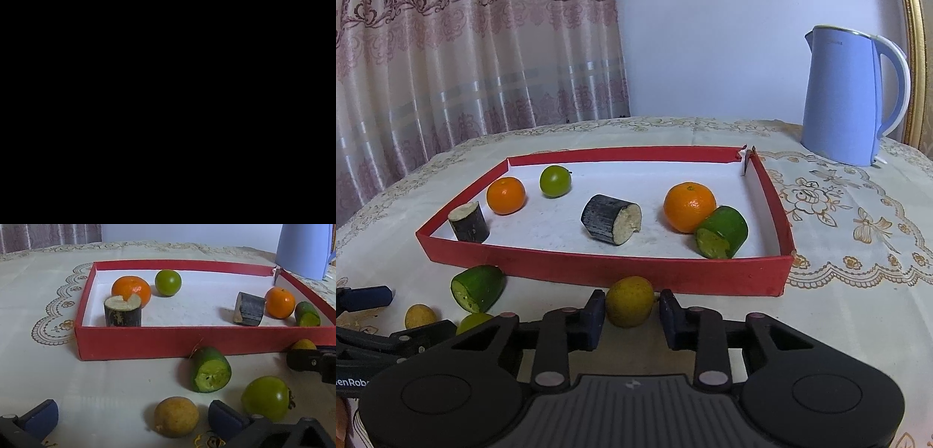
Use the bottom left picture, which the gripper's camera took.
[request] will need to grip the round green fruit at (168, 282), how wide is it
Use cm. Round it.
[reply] 3
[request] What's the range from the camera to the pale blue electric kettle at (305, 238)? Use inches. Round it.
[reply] 16
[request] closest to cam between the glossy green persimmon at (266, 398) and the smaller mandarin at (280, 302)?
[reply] glossy green persimmon
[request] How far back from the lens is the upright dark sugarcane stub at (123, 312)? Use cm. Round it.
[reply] 20
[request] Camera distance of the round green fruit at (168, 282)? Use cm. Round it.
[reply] 28
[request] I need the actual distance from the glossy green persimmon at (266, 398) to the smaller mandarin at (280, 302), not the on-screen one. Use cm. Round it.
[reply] 17
